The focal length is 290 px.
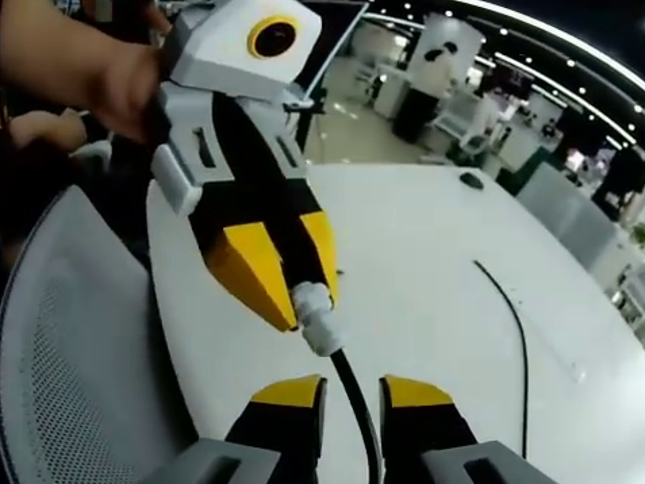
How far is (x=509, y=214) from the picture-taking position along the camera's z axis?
825 millimetres

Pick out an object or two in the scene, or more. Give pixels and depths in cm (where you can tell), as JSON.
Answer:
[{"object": "gland", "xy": [314, 314], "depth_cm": 11.6}, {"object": "mesh chair", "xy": [73, 349]}, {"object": "cable", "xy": [356, 411]}]

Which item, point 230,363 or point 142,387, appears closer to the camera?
point 142,387

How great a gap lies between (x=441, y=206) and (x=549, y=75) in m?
6.453

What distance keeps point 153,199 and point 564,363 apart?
844mm

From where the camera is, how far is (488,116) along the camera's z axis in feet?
8.192

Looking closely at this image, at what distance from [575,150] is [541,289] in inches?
114.93

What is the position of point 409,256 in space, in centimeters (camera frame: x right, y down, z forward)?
(15.6, 2.6, 50.1)

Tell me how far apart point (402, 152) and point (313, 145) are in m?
1.137

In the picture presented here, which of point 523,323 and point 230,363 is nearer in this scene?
point 230,363

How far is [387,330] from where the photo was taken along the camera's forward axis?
0.370 meters

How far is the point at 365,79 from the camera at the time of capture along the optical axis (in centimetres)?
417.0

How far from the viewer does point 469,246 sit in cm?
58.8

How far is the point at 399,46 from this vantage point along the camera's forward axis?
173.55 inches

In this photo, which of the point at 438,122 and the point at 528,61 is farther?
the point at 528,61

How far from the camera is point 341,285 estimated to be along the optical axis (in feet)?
1.344

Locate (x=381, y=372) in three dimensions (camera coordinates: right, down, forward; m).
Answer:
(0.071, 0.160, 0.319)

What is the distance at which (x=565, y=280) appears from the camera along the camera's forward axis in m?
0.626
